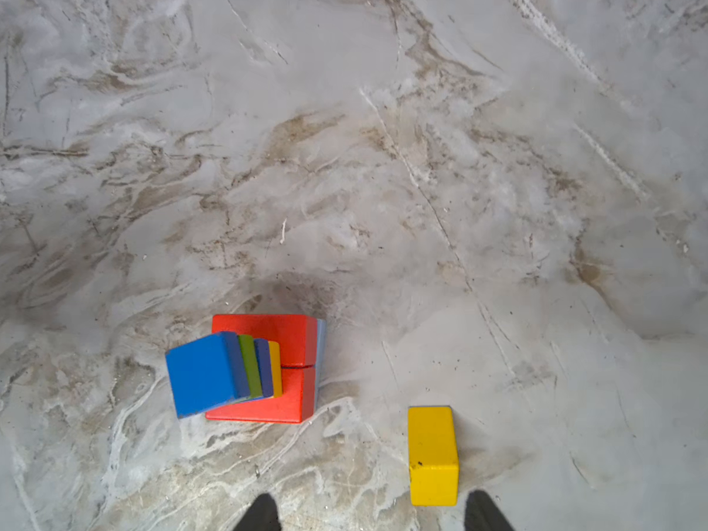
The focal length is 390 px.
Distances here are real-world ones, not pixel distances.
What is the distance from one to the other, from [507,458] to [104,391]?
0.957 ft

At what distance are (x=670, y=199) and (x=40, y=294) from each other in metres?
0.470

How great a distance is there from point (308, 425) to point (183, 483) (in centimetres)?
9.7

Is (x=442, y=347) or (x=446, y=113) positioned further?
(x=446, y=113)

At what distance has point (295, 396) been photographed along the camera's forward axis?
0.755 ft

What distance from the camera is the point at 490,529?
0.075 m

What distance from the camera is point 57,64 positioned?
360 millimetres

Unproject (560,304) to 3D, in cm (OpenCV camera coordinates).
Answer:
(13.9, 2.5, 25.8)

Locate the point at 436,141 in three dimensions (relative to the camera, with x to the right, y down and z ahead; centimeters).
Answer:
(6.2, -8.5, 29.4)

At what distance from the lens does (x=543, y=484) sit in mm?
239

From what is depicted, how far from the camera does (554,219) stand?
27.0cm

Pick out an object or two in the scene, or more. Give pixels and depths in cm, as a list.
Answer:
- loose yellow wood block (432, 454): 23.1 cm

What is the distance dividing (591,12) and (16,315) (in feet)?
1.611

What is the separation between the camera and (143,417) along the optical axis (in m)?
0.289

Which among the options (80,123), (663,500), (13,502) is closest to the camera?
(663,500)

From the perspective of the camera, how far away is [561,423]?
24.4 cm

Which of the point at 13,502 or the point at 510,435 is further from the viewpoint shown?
the point at 13,502

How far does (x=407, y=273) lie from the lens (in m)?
0.279
